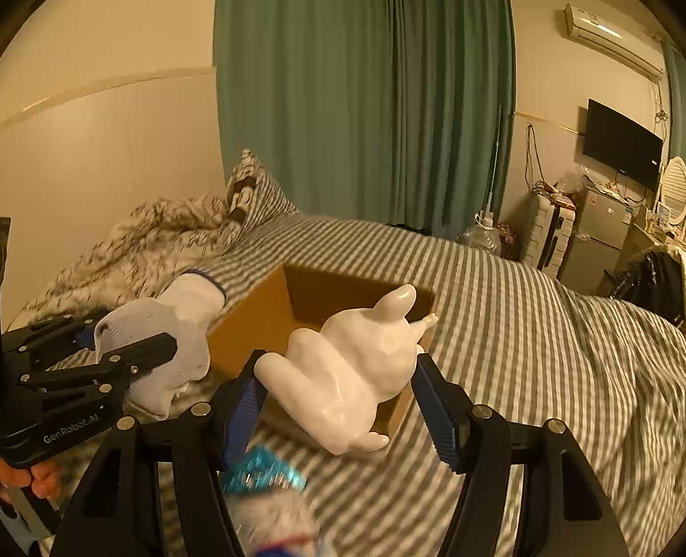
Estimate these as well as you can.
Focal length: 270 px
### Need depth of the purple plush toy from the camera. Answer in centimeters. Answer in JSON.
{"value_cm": null}

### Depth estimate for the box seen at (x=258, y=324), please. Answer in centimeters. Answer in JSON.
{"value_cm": 35.1}

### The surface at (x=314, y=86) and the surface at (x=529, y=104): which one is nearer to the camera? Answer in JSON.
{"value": "surface at (x=314, y=86)"}

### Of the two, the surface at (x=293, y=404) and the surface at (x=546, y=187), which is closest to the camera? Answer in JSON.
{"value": "surface at (x=293, y=404)"}

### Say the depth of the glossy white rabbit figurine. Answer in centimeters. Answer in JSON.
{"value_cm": 9.8}

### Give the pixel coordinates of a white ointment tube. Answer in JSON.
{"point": null}

